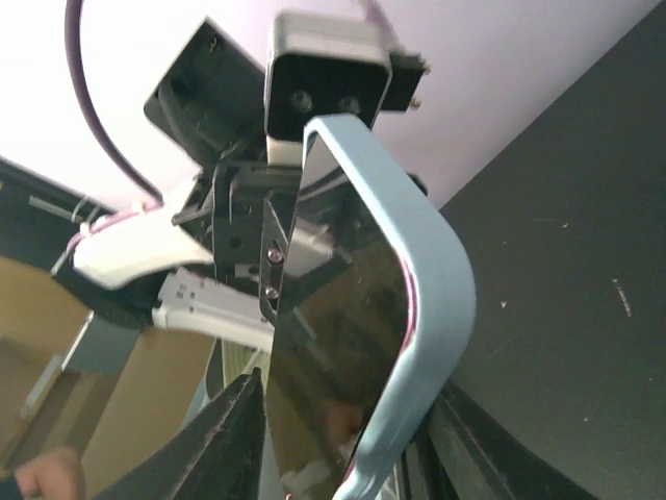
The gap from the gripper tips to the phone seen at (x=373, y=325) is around 2.7 cm.
